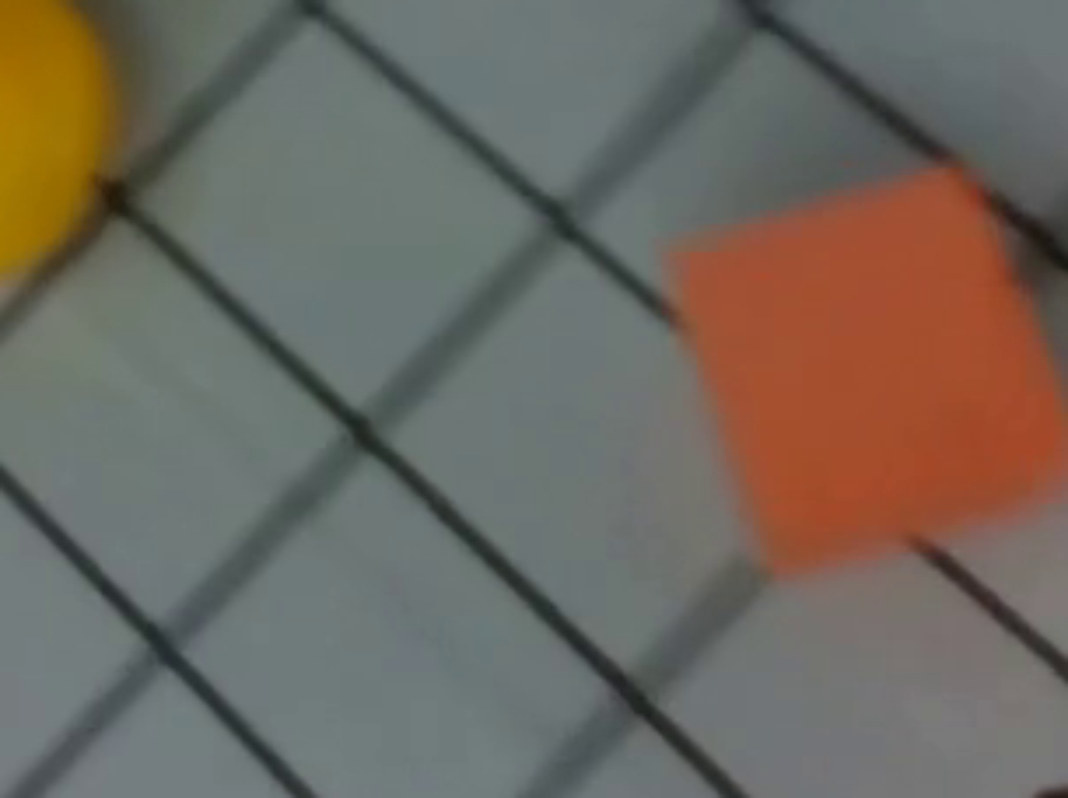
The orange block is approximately 3.8 cm in width.
